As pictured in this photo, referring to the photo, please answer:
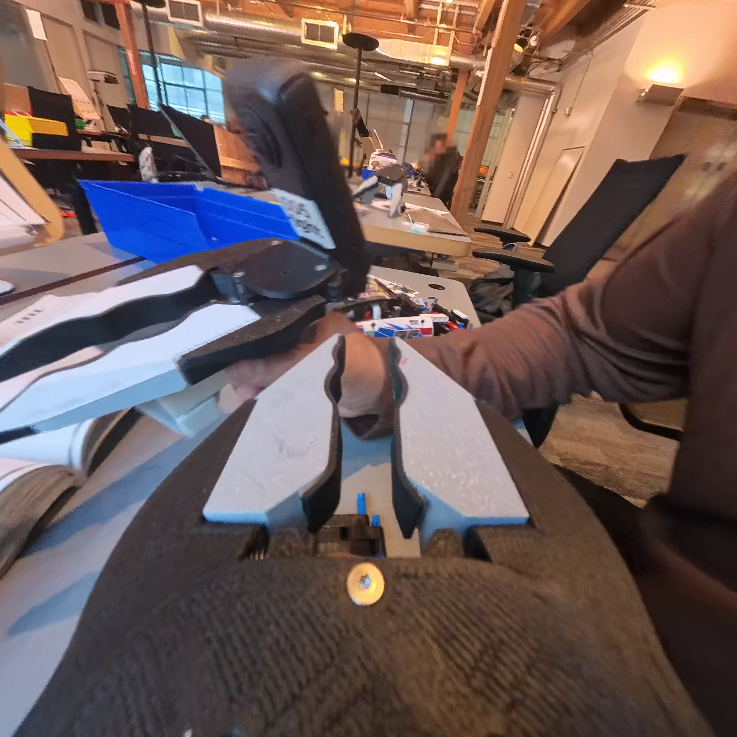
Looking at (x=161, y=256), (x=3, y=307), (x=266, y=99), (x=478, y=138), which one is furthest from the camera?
(x=478, y=138)

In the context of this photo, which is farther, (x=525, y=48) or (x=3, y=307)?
(x=525, y=48)

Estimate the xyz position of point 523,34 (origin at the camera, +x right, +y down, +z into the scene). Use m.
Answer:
(2.349, -5.068, 4.690)

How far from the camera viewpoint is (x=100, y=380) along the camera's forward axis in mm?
116

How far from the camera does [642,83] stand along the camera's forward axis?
412.0 centimetres

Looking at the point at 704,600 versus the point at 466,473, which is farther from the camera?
the point at 704,600

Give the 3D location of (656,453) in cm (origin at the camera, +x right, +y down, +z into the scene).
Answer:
(125.3, 37.1, 134.3)

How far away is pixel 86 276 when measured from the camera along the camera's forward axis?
44.7 centimetres

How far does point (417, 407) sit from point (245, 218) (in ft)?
2.238

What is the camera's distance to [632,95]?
421.0 cm

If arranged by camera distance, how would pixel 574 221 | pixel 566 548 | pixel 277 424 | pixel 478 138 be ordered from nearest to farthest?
pixel 566 548, pixel 277 424, pixel 574 221, pixel 478 138

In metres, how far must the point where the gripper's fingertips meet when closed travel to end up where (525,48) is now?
7.241

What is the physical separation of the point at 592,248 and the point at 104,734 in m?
1.245

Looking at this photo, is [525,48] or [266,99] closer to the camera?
[266,99]

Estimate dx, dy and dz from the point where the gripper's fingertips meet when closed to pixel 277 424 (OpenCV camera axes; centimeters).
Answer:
(-2.5, 3.1, -6.7)

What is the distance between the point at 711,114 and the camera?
14.100 feet

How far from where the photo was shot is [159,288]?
0.159 meters

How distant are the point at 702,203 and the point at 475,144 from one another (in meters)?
3.825

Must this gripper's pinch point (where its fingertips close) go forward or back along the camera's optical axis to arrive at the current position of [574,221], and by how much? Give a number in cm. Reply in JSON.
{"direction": "forward", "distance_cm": 105.1}

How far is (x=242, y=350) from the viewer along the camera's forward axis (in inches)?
5.25

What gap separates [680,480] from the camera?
0.226m

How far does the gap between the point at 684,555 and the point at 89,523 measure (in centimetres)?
38.6

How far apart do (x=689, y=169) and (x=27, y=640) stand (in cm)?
742.5

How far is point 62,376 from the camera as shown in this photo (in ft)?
0.372

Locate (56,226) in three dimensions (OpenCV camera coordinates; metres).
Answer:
(-0.396, -0.180, 0.392)

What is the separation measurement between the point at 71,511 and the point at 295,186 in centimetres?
21.8

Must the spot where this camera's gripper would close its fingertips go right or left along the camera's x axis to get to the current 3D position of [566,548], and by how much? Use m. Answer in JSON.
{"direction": "right", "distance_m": 0.038}
